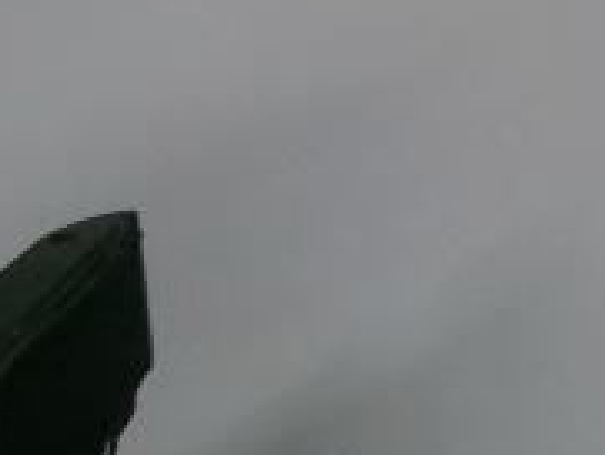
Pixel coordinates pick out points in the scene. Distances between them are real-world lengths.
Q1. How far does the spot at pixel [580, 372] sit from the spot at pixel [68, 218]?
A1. 0.12 m

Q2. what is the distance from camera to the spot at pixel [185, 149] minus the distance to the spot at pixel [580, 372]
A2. 0.04 m

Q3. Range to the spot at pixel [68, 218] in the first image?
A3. 0.17 m

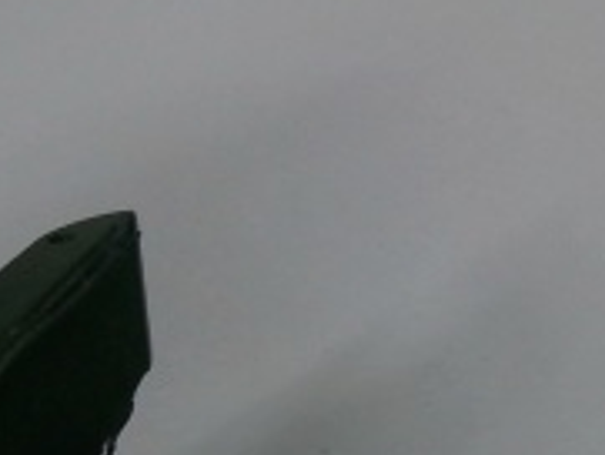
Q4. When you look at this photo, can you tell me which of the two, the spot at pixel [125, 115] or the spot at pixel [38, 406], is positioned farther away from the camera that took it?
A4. the spot at pixel [125, 115]

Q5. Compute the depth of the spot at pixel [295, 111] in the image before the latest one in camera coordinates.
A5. 0.19 m

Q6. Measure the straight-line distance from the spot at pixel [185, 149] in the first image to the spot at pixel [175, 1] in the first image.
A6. 0.06 m

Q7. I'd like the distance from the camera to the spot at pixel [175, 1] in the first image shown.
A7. 0.22 m

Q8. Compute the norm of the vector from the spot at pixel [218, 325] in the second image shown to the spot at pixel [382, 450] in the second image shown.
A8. 0.04 m

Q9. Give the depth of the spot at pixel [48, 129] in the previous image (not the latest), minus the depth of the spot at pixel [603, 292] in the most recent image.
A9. 0.03 m

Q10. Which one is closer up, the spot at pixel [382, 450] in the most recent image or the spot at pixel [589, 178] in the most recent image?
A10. the spot at pixel [382, 450] in the most recent image

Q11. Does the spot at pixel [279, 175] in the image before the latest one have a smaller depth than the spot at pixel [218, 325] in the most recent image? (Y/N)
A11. N

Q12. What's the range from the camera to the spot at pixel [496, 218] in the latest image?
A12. 0.16 m

